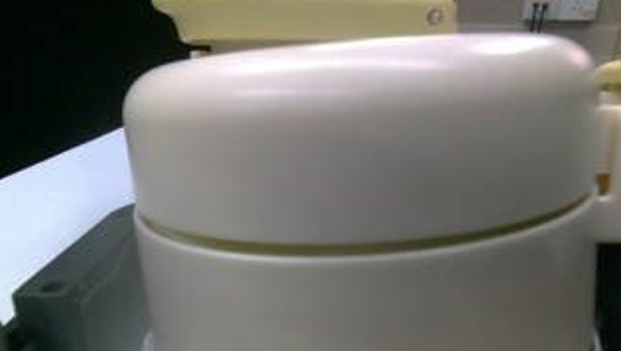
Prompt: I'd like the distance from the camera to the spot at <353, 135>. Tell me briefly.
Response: 0.044 m from the camera.

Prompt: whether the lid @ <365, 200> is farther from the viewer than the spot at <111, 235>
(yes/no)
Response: no

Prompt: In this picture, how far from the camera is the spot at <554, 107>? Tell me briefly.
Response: Roughly 0.049 m.

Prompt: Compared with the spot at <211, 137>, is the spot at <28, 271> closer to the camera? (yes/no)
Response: no

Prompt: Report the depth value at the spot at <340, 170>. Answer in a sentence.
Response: I'd say 0.045 m.

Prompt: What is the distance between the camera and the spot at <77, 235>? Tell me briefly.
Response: Close to 0.274 m.

